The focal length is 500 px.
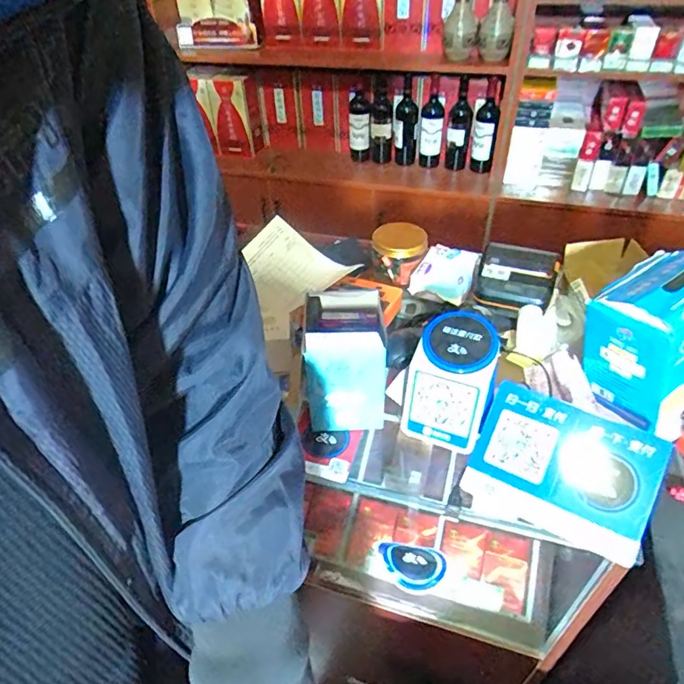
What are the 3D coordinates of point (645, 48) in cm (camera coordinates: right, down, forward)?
(72.1, -69.7, 117.6)

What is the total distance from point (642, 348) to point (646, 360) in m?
0.012

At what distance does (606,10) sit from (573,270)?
0.839 m

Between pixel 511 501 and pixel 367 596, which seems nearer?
pixel 511 501

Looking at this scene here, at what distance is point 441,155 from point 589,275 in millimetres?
1124

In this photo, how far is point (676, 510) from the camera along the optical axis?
0.471m

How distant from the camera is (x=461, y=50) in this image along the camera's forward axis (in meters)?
1.412

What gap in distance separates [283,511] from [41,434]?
16.7 cm

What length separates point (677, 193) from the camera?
149.6 cm

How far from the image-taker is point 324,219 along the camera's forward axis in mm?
1835

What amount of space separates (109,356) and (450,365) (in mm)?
348

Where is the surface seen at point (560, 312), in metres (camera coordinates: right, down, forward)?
(0.288, -0.039, 0.654)

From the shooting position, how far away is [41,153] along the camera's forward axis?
17.8cm

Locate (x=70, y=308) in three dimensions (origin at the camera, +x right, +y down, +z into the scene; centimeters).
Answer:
(-10.7, -1.3, 19.5)

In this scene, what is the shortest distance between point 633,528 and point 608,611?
0.812 feet

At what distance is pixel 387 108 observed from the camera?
1642 mm

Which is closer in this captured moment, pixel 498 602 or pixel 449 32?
pixel 498 602

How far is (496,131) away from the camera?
5.127 feet

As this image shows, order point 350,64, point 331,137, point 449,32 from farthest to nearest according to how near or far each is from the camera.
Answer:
point 331,137 → point 350,64 → point 449,32

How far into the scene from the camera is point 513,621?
640 mm

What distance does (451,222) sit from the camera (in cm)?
168.6

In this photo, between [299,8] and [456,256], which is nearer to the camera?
[456,256]

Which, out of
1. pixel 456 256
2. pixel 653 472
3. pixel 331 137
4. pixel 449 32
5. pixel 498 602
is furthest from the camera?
pixel 331 137
